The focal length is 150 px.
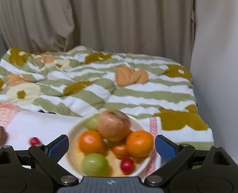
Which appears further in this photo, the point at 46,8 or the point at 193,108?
the point at 46,8

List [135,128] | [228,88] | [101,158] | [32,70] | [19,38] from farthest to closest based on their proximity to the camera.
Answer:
[19,38] > [32,70] > [228,88] > [135,128] > [101,158]

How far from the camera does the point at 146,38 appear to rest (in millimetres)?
1321

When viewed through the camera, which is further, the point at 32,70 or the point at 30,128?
the point at 32,70

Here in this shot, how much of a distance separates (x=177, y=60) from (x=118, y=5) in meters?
0.779

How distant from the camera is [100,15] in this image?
1250 mm

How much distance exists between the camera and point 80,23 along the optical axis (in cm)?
126.9

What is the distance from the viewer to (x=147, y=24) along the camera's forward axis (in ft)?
4.024

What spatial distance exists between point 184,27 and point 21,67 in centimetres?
145.5

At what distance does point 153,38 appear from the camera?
1309 millimetres

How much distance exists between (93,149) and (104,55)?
3.629 feet

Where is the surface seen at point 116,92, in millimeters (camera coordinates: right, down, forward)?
(-12, -24, 856)

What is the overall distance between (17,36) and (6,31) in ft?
0.599

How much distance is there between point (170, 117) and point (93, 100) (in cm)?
38.2

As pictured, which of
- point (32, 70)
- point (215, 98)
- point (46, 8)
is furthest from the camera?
point (46, 8)

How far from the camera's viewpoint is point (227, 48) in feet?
1.989

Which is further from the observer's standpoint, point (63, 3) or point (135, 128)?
point (63, 3)

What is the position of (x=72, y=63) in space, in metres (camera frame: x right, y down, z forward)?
(-0.375, -0.274, 1.138)

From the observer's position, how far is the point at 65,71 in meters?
1.074

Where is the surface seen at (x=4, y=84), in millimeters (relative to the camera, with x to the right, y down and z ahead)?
(-902, -105, 906)

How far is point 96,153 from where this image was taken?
0.271 m

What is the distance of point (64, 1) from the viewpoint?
106.4 cm

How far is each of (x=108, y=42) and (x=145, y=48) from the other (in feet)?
1.226
